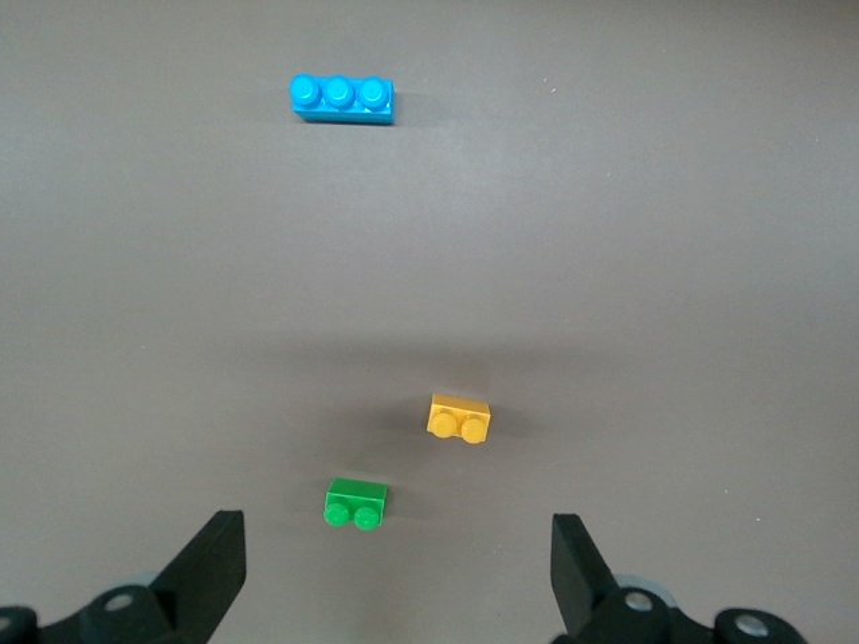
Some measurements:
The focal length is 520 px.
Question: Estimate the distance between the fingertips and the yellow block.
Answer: My estimate: 377 mm.

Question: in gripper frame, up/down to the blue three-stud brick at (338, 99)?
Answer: About 245 mm up.

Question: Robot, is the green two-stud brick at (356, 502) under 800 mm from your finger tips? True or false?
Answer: True

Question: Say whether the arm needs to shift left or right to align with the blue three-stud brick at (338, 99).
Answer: left

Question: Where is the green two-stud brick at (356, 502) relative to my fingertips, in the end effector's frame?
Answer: You'd move 73 mm left, 158 mm down and 378 mm forward.

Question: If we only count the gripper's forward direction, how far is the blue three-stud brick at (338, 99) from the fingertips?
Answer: 338 mm ahead.

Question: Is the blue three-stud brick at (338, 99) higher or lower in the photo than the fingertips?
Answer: The blue three-stud brick at (338, 99) is higher in the photo.

